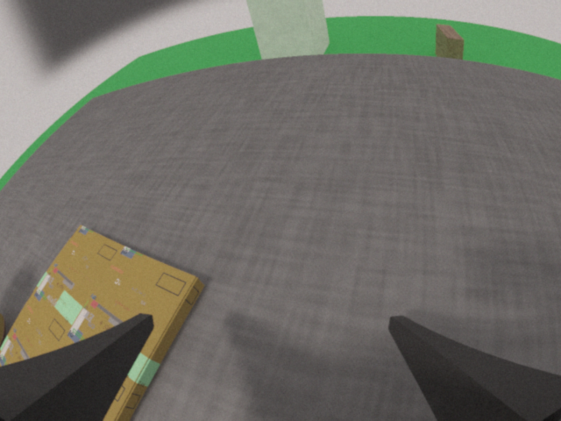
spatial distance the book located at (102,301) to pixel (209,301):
7.8 centimeters.
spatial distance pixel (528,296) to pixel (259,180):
20.7 centimeters.
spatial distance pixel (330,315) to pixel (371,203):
8.3 centimeters.
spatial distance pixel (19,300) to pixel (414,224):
35.3 centimeters.
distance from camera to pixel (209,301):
16.1 centimeters.
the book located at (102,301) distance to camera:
16.0 centimeters.
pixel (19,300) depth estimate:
18.8 centimeters.
